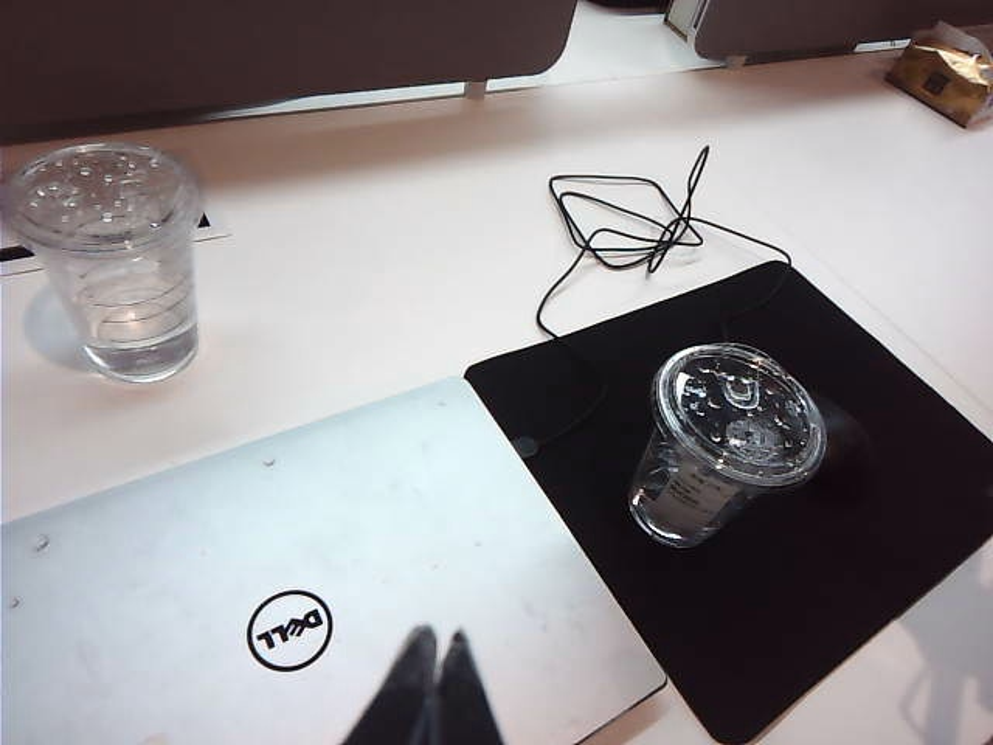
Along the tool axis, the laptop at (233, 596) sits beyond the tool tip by 19.2 cm.
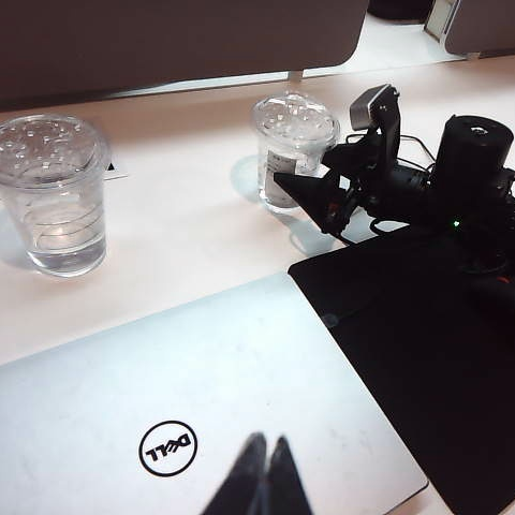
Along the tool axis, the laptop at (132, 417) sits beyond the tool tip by 19.4 cm.
